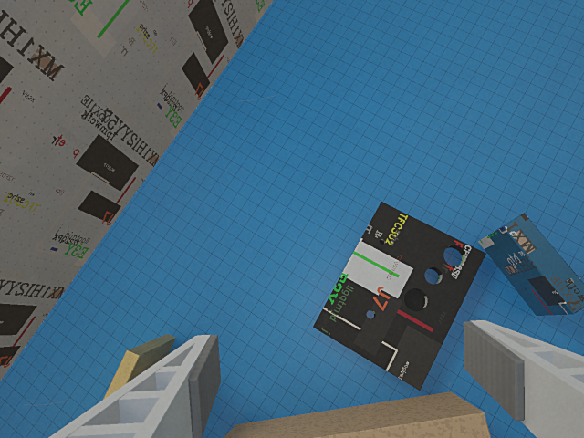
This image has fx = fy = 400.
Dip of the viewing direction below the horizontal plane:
74°
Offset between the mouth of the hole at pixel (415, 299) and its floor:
0.01 meters
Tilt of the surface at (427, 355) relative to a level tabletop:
0°
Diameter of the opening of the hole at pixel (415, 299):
0.02 meters
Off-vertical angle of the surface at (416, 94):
90°
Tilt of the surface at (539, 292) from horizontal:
90°
